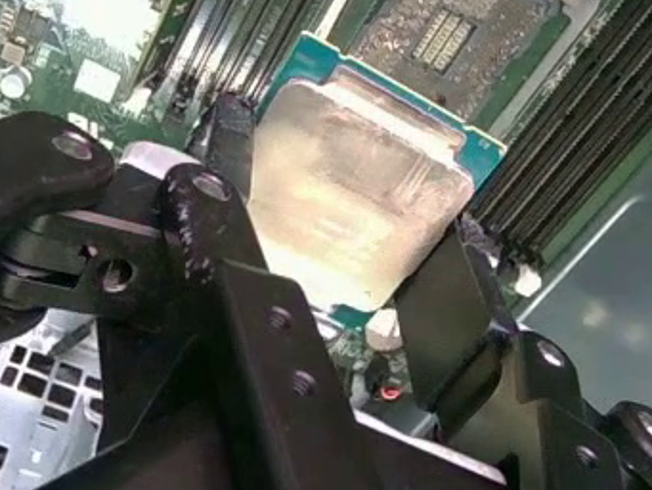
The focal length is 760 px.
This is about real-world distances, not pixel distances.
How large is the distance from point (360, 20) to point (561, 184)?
96 millimetres

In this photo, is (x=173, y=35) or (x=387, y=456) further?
(x=173, y=35)

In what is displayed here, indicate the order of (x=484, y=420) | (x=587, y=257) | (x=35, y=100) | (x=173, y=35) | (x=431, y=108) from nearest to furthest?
(x=484, y=420) < (x=431, y=108) < (x=173, y=35) < (x=35, y=100) < (x=587, y=257)

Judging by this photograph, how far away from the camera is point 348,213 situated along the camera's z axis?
0.478 ft

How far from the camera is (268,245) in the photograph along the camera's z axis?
0.148 m

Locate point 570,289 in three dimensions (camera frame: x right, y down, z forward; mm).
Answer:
(92, 17, 292)

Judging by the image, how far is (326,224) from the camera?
5.78 inches

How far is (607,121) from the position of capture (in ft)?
0.869

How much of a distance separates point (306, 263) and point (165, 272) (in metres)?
0.051

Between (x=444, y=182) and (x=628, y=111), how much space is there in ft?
0.488

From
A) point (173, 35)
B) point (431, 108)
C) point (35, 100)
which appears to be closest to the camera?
point (431, 108)

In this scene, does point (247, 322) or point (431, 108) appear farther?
point (431, 108)

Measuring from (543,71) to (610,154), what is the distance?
0.135 feet

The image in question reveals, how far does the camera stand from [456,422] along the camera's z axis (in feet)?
0.401

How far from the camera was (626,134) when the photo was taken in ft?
0.880

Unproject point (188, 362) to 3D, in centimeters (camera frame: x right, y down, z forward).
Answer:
(-1.6, 1.4, 8.9)

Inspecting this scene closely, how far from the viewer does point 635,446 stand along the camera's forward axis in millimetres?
109

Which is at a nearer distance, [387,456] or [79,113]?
[387,456]

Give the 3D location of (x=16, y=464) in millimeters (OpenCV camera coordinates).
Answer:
(-120, 85, 287)

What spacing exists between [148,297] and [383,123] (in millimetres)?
55

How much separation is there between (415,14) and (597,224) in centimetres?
10.9

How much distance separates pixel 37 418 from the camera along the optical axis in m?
0.307

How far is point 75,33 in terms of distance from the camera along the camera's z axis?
24.5 cm
